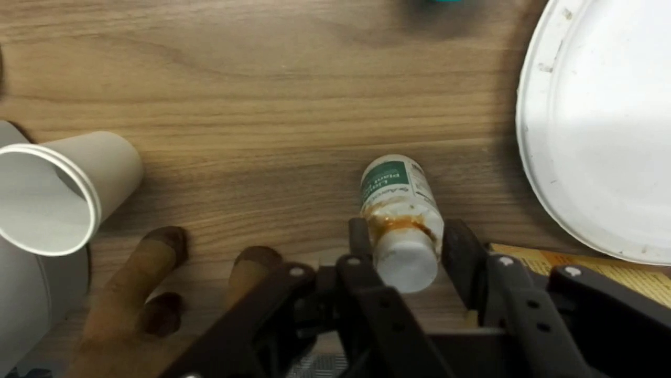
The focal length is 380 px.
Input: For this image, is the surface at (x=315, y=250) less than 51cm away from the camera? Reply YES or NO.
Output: YES
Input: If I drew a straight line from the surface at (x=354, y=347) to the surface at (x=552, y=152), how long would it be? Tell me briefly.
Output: Roughly 17.6cm.
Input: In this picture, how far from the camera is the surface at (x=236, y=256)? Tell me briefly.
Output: Approximately 28.0cm.
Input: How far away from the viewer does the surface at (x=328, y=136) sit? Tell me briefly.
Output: The camera is 24.1cm from the surface at (x=328, y=136).
